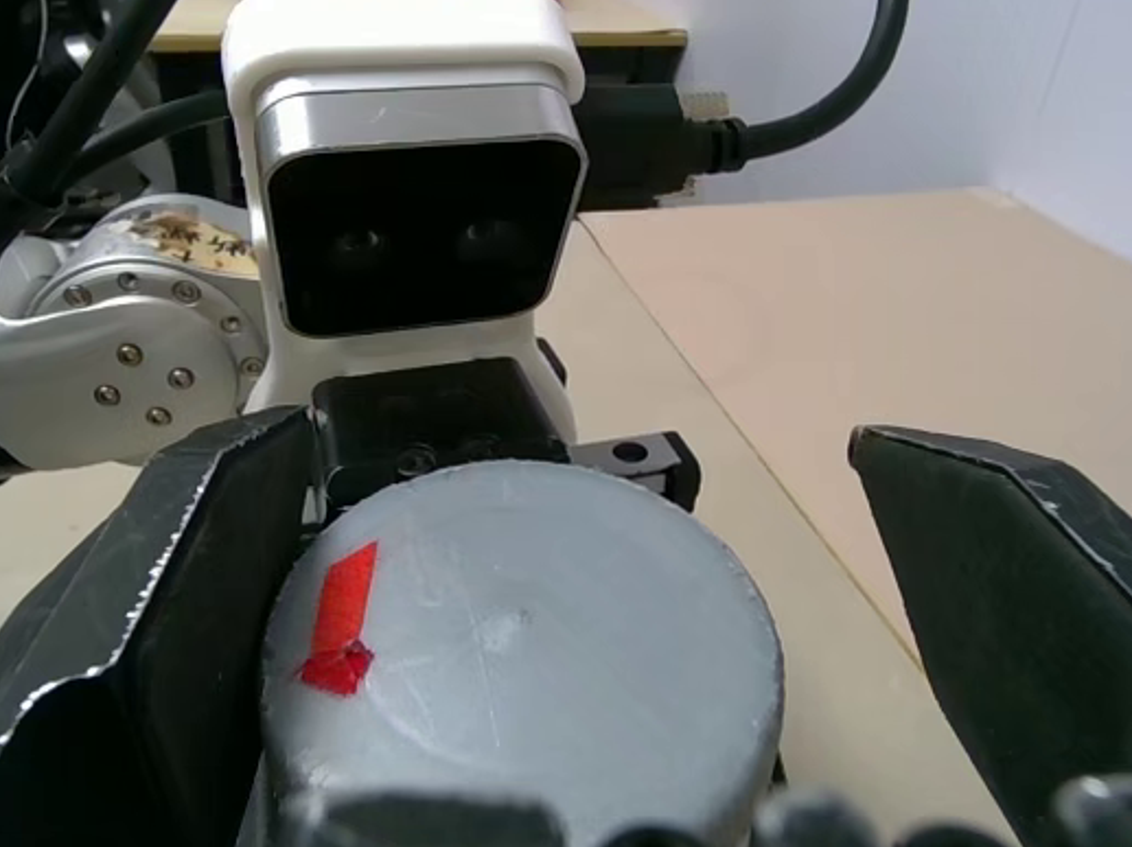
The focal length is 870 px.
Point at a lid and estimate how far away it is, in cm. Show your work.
Location: (517, 659)
Edges: (281, 595), (779, 713)
Size in pixels = √((779 − 281)² + (713 − 595)²) = 512 px
Physical size ≈ 4.6 cm
Depth = focal length × physical size ÷ size in pixels = 870 × 4.6 ÷ 512 = 7.8 cm
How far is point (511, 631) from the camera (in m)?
0.078
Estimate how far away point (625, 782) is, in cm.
6.8
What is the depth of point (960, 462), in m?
0.082
